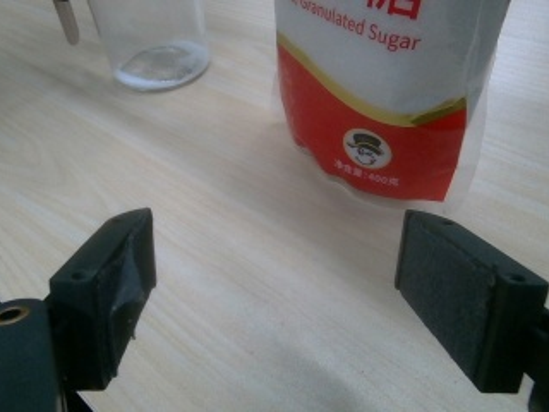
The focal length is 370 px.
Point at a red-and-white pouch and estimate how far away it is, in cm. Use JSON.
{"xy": [380, 95], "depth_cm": 14.5}
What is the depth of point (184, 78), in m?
0.285
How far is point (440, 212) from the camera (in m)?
0.188
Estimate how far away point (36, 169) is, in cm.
24.0
